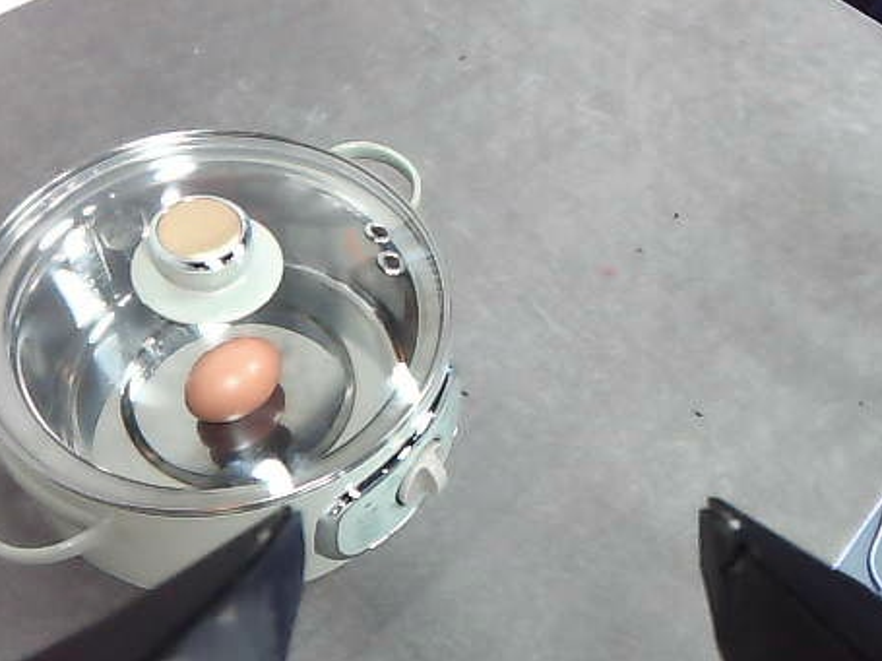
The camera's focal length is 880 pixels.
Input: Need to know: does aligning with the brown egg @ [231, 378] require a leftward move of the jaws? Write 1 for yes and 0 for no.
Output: 1
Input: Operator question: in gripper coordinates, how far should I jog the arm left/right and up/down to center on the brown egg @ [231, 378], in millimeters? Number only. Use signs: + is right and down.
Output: -151, 114
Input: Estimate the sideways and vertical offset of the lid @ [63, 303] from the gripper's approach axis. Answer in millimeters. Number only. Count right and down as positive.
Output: -239, 71
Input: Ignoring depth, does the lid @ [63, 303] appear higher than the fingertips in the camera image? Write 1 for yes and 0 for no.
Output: 1
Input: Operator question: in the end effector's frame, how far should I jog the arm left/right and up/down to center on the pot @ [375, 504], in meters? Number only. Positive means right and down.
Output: -0.064, 0.155
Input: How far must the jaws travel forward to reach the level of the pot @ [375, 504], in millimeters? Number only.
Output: 274
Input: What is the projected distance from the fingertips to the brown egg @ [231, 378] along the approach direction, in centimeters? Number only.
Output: 34.3
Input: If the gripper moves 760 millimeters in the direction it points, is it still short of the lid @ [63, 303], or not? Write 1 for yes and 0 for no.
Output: 0
